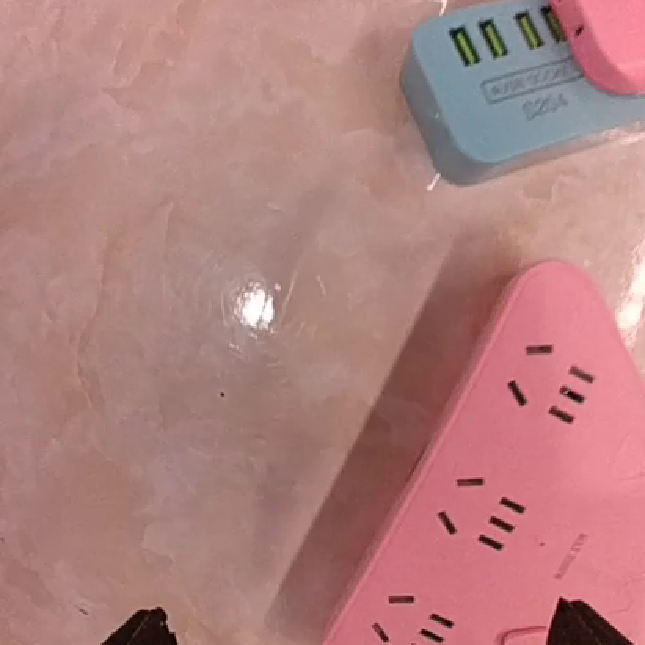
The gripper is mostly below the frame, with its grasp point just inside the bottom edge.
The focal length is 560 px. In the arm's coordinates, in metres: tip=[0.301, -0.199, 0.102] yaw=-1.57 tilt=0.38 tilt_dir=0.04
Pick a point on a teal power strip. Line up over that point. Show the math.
Teal power strip: at (499, 94)
Spot straight below the gripper: (361, 493)
Offset right in the image: about 0.042 m
Offset up in the image: about 0.122 m
Image right, in the arm's axes = (cos(yaw), sin(yaw)) = (cos(-1.57), sin(-1.57)) = (0.001, -1.000)
Image up, in the arm's axes = (-sin(yaw), cos(yaw)) = (1.000, 0.001)
Move = offset right * image right + offset up * image up = 0.042 * (0.001, -1.000) + 0.122 * (1.000, 0.001) = (0.122, -0.042) m
New position = tip + move = (0.301, -0.199) + (0.122, -0.042) = (0.423, -0.241) m
Distance to move = sqrt(0.122^2 + (-0.042)^2) = 0.129 m
Lined up before moving (within 0.02 m)? 0.129 >= 0.02, so no
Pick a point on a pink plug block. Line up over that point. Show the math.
Pink plug block: at (548, 491)
Spot straight below the gripper: (361, 493)
Offset right in the image: about 0.054 m
Offset up in the image: about 0.009 m
Image right, in the arm's axes = (cos(yaw), sin(yaw)) = (cos(-1.57), sin(-1.57)) = (0.001, -1.000)
Image up, in the arm's axes = (-sin(yaw), cos(yaw)) = (1.000, 0.001)
Move = offset right * image right + offset up * image up = 0.054 * (0.001, -1.000) + 0.009 * (1.000, 0.001) = (0.009, -0.054) m
New position = tip + move = (0.301, -0.199) + (0.009, -0.054) = (0.310, -0.253) m
Distance to move = sqrt(0.009^2 + (-0.054)^2) = 0.055 m
Lined up before moving (within 0.02 m)? 0.055 >= 0.02, so no
